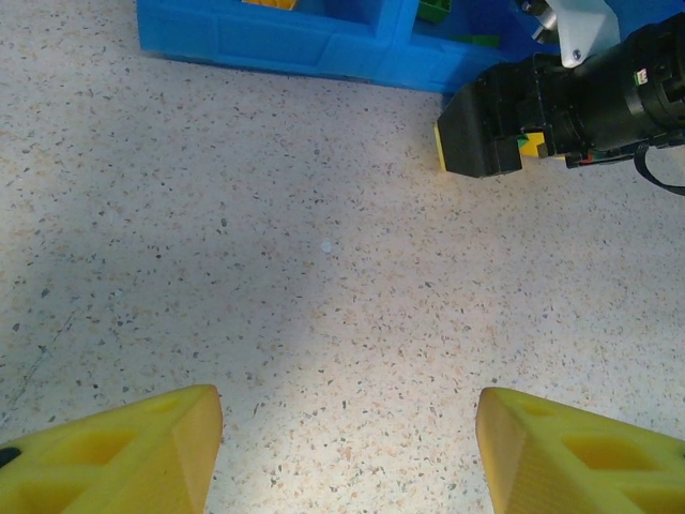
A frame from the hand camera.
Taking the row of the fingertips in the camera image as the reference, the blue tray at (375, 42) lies above it.
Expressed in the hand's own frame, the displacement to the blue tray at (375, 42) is 15 millimeters to the right, 74 millimeters up and 234 millimeters forward.
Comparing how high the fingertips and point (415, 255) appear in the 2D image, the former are lower.
